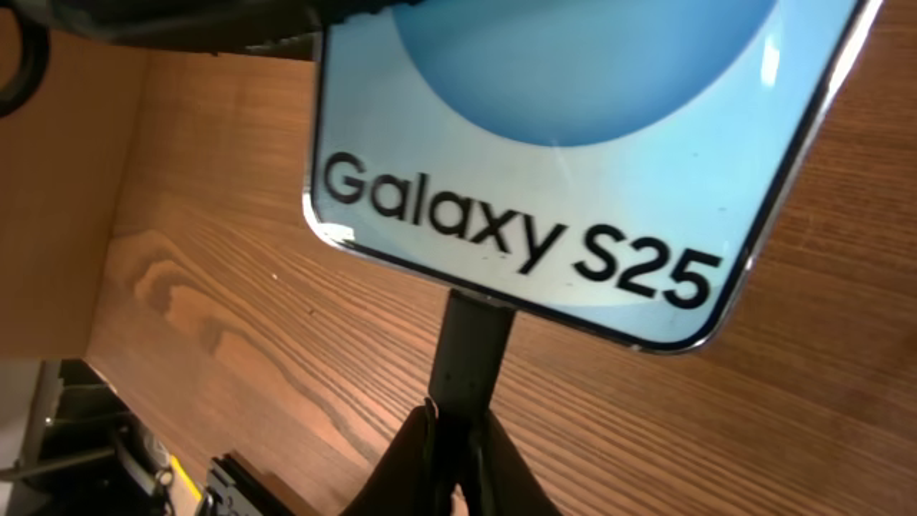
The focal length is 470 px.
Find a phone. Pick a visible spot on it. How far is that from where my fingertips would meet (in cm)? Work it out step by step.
Where the fingertips would meet: at (453, 427), depth ≈ 9.5 cm
Phone: at (565, 138), depth ≈ 6.3 cm
Ahead = object depth - fingertip depth = 6.3 - 9.5 = -3.2 cm
Right of the fingertips ≈ 1.5 cm
Down from the fingertips ≈ -5.1 cm
Straight-line distance = sqrt(ahead^2 + right^2 + down^2) = sqrt((-3.2)^2 + 1.5^2 + (-5.1)^2) = 6.2 cm
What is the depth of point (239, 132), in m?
0.541
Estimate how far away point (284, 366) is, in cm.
45.8
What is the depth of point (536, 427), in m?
0.313
